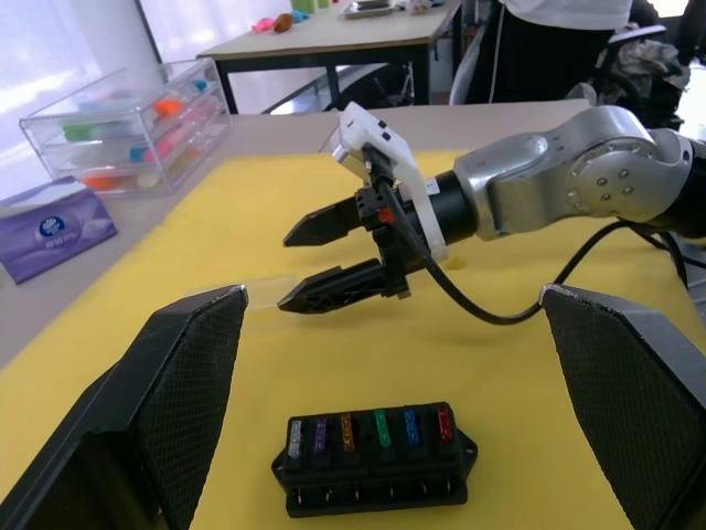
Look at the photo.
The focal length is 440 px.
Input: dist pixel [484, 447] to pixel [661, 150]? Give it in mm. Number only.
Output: 208
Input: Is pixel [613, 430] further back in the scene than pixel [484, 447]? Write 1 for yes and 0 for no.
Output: 0
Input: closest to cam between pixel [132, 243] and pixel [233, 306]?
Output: pixel [233, 306]
